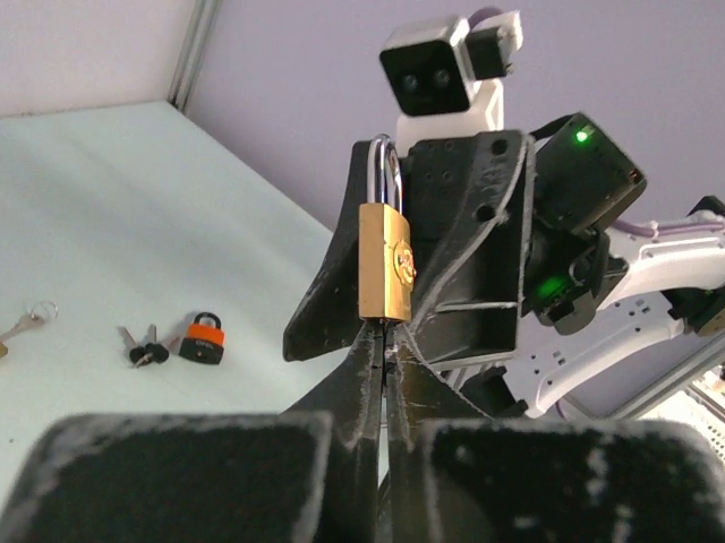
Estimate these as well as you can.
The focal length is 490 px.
1. In this image, which is closer: pixel (692,206) or pixel (602,255)?
pixel (602,255)
2. What's the depth to pixel (299,264)? Round it.
78 cm
3. I'd like the distance from the camera to pixel (324,210). Round it.
94 cm
4. How much distance separates the camera from pixel (220,238)? Round it.
74 cm
5. If I'm looking through this camera, how far away is pixel (99,375)? Round it.
50 cm
6. From where this photo was taken, how far away is pixel (420,405)? Round it.
8 cm
7. Could you work out the distance between pixel (692,206) and pixel (324,210)? Round it.
61 cm
8. Taking depth into account, what's the distance between pixel (602,255) and pixel (99,375)? Round it.
48 cm
